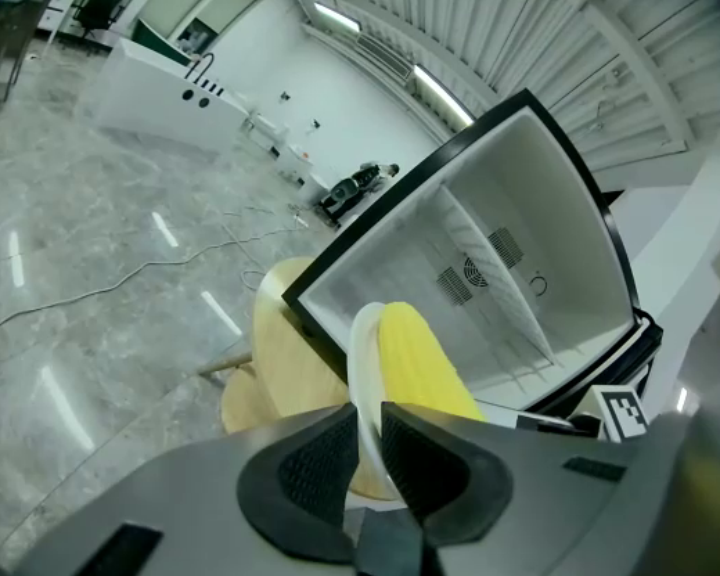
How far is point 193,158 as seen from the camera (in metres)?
1.55

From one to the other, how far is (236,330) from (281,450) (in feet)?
3.77

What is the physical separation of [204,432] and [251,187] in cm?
238.9

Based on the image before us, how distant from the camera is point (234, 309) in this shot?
3.537 feet

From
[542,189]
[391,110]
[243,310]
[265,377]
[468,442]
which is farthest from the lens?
[391,110]

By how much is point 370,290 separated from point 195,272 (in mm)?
1066

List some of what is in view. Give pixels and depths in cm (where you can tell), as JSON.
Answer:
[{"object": "corn", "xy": [421, 364]}, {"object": "round wooden table", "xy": [283, 364], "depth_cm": 26.6}]

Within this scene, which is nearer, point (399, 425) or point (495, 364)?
point (399, 425)

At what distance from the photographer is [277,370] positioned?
25.2 centimetres

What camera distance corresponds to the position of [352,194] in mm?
3359

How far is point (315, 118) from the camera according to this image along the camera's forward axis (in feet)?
11.18

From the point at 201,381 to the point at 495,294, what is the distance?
3.516 feet

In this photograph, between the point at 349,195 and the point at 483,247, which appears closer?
the point at 483,247

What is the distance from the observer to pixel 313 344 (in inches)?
13.49

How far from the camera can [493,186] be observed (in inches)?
14.87

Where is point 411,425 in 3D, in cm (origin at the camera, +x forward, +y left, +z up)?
(7.8, -2.2, -6.0)

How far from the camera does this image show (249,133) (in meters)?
3.23

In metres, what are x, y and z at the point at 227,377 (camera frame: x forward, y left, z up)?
(0.808, 0.601, -0.395)
